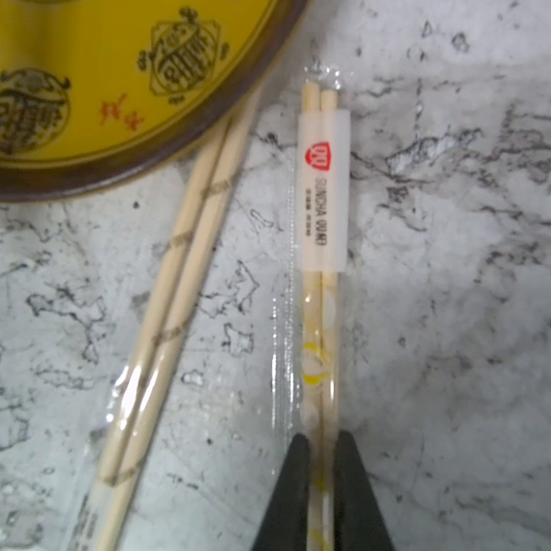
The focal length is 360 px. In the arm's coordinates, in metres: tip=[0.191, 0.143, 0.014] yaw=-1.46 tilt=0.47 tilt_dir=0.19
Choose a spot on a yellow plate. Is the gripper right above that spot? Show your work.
Yellow plate: pixel (136, 29)
Where the gripper would land: (326, 447)
Error right in the picture ~ -0.051 m
Error up in the picture ~ 0.103 m
Picture right, in the arm's axes = (cos(yaw), sin(yaw)) = (cos(-1.46), sin(-1.46)) = (0.111, -0.994)
Picture up, in the arm's axes = (-sin(yaw), cos(yaw)) = (0.994, 0.111)
Move = error right * picture right + error up * picture up = -0.051 * (0.111, -0.994) + 0.103 * (0.994, 0.111) = (0.097, 0.062) m
Target = tip + move = (0.191, 0.143) + (0.097, 0.062) = (0.288, 0.205) m
Distance to move = sqrt(0.097**2 + 0.062**2) = 0.115 m
Lined up (within 0.02 m)? 0.115 >= 0.02, so no
